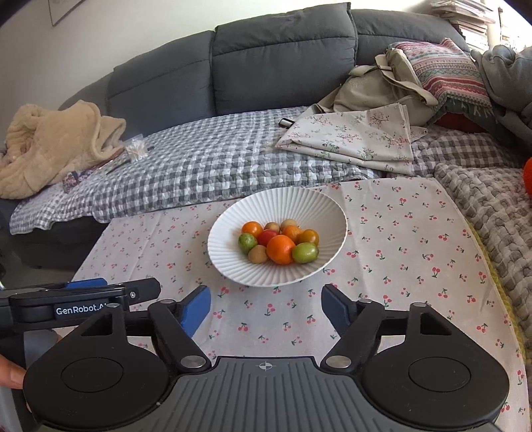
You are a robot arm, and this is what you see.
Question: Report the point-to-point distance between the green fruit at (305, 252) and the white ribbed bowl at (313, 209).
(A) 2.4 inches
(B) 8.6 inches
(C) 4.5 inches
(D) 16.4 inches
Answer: C

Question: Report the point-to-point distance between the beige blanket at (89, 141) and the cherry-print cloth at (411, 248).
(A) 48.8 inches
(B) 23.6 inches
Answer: A

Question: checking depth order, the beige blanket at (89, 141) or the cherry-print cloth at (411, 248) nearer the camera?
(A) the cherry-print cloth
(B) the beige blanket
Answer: A

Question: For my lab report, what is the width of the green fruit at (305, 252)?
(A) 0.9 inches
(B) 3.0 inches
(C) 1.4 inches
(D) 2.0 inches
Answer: C

